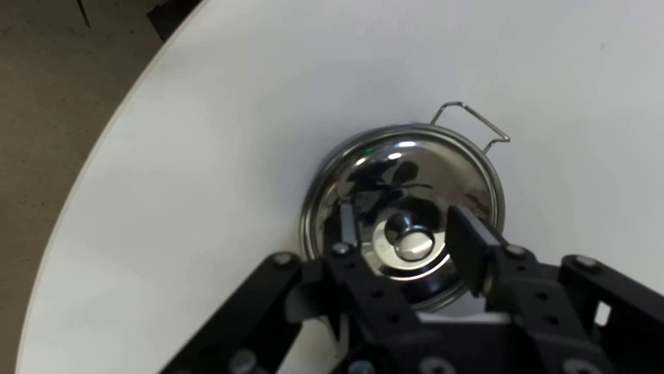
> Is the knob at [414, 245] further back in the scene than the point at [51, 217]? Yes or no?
no
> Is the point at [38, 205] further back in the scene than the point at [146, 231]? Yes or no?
yes
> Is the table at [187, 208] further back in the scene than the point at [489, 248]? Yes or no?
yes
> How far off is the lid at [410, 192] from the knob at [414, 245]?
approx. 28 mm
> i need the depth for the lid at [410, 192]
approx. 204 mm
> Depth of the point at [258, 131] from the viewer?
approx. 204 mm
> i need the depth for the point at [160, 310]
approx. 229 mm
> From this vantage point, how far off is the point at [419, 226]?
approx. 203 mm
